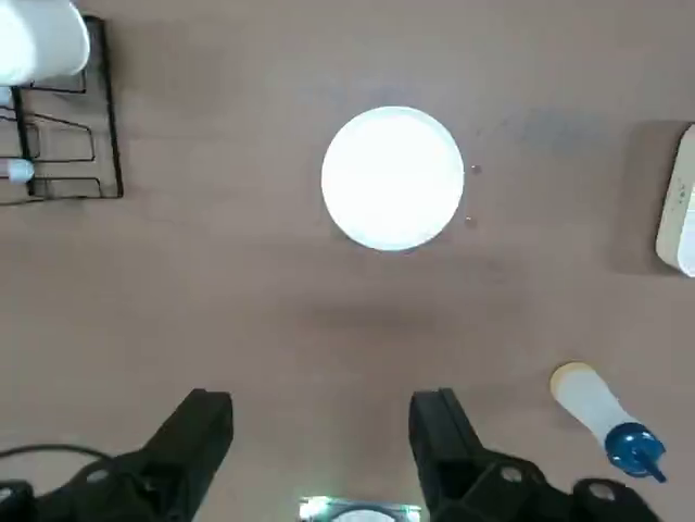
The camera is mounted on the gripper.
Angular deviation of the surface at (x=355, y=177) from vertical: 86°
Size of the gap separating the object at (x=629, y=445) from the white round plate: 272 millimetres
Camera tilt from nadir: 13°
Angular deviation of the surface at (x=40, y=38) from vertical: 2°
